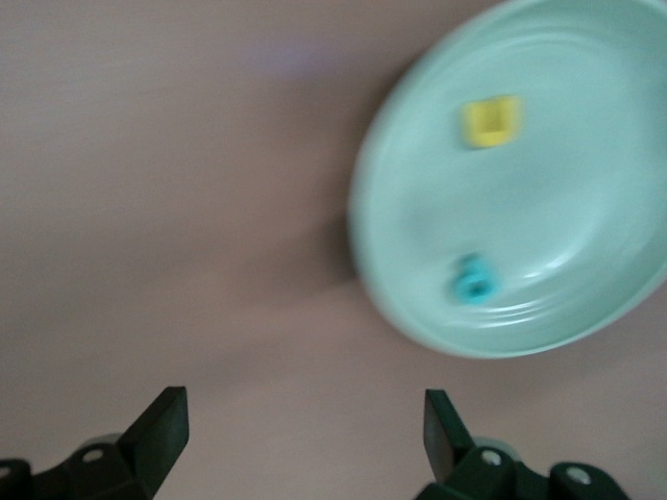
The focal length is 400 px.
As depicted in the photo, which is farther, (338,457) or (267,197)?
(338,457)

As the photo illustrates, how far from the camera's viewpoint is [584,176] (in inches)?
9.17

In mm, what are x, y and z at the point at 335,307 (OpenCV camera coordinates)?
(-1, 36, 261)

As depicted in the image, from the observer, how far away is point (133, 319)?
0.822 feet

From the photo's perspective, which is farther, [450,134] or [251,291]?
[251,291]

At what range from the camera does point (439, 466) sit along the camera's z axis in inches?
4.96

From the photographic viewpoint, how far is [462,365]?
292 mm

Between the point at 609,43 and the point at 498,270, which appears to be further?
the point at 498,270

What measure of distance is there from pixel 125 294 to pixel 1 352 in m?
0.091

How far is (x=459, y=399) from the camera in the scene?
30.6 cm

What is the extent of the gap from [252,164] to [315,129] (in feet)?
0.126

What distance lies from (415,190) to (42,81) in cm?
19.4

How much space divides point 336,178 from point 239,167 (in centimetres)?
5.3

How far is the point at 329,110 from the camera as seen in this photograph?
21.0 cm

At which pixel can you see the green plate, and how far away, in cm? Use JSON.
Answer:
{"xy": [583, 313], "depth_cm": 25.9}

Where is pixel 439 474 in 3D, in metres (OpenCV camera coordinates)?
(0.032, 0.070, 0.126)

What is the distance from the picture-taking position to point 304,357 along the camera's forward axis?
27.5cm

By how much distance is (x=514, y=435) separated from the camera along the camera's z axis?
0.329 metres
